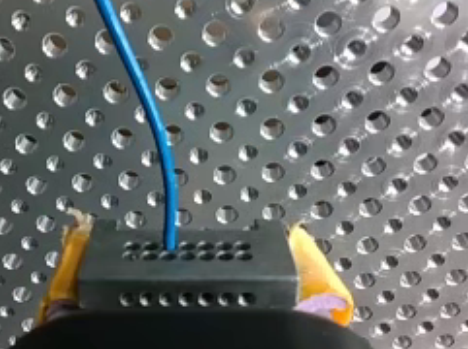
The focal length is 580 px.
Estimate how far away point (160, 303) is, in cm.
11.0
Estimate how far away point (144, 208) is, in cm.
25.4
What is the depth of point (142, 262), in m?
0.113
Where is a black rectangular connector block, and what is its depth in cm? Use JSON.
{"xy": [228, 270], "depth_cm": 11.1}
